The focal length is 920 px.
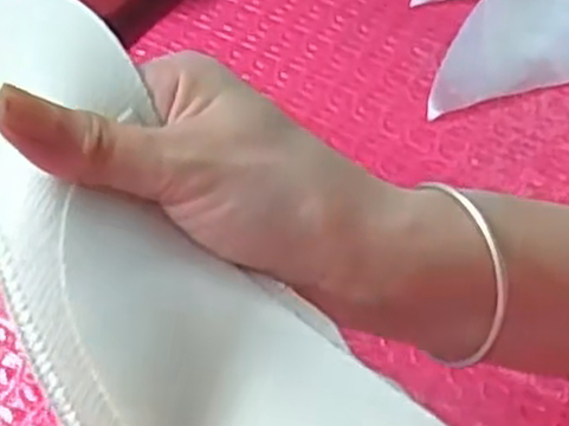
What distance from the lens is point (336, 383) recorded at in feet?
0.81

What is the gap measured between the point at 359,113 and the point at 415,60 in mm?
50

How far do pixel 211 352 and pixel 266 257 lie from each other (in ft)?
0.10

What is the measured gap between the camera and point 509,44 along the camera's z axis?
50.0 centimetres

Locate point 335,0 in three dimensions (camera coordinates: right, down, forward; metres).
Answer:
(0.030, -0.124, 0.541)

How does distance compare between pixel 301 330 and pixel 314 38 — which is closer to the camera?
pixel 301 330

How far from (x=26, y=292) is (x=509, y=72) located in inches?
12.76

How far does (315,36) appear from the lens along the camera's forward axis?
0.52 m

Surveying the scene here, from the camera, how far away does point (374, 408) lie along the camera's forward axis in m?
0.24

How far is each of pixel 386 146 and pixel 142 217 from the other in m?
0.24

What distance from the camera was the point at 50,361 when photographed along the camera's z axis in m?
0.23

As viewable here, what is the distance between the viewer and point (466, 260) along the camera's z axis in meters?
0.27

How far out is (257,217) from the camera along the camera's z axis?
24.8cm

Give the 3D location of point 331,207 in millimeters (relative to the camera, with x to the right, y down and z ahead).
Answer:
(13, -1, 252)

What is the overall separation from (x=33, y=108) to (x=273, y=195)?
65mm

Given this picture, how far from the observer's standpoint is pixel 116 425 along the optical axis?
22.8 centimetres

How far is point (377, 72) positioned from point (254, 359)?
0.28 metres

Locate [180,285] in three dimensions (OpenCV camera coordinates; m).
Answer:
(-0.028, 0.020, 0.251)

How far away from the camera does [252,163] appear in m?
0.25
